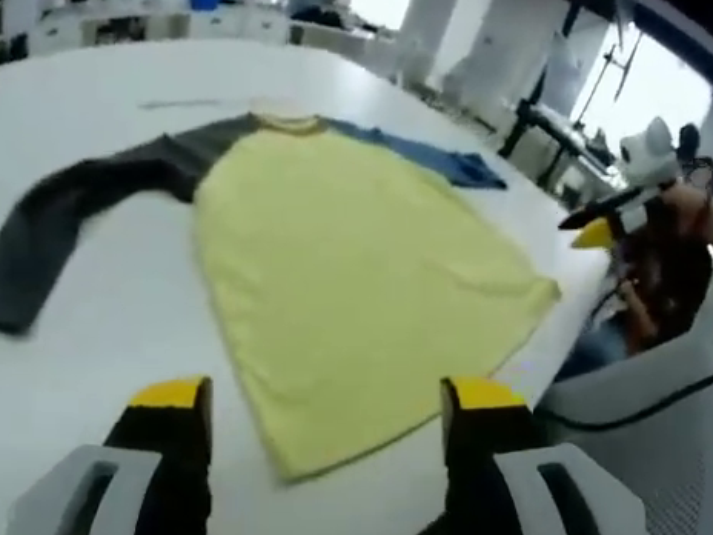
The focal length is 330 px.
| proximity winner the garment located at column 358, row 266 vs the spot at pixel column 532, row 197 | the garment located at column 358, row 266 |
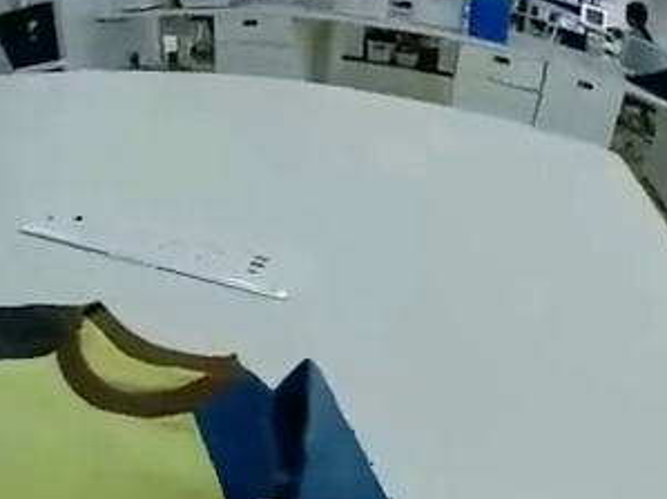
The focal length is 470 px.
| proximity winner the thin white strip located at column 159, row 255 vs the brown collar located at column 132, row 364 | the brown collar |
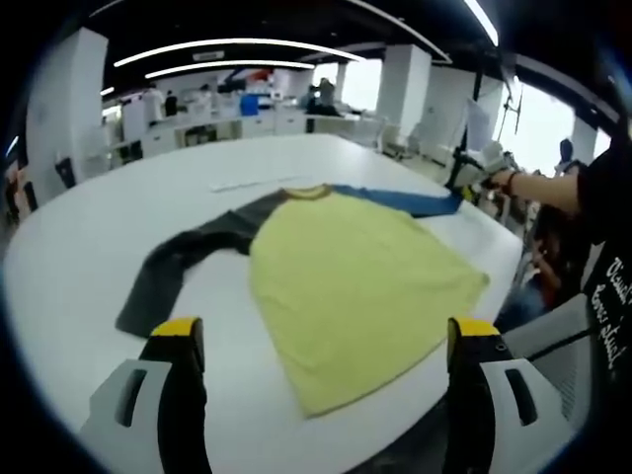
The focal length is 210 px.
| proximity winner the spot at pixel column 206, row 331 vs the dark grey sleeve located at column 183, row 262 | the spot at pixel column 206, row 331 |
